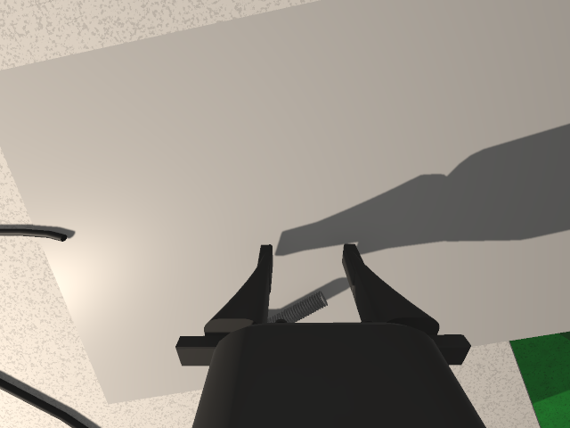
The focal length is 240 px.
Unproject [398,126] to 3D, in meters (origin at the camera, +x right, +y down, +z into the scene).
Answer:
(0.076, -0.059, 0.159)

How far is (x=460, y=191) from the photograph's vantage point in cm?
16.8

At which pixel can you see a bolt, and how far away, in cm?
[301, 308], 17.3 cm

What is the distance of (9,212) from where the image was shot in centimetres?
17.2

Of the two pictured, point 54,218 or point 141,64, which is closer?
point 141,64

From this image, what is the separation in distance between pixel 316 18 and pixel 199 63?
78mm

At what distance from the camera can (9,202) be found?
171 millimetres

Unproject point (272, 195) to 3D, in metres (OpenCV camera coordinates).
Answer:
(-0.009, -0.013, 0.169)

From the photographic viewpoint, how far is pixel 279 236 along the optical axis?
0.575 feet

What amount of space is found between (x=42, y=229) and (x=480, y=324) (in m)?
0.343

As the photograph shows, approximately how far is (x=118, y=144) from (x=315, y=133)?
13.4 cm

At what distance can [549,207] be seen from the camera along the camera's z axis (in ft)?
0.559

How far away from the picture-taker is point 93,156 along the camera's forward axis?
0.536 ft

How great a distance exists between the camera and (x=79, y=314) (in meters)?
0.188

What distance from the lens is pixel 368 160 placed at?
0.537 feet

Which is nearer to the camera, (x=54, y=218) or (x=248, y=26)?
(x=248, y=26)

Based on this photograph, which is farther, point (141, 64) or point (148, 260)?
point (148, 260)

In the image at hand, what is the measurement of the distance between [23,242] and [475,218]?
1.091 feet
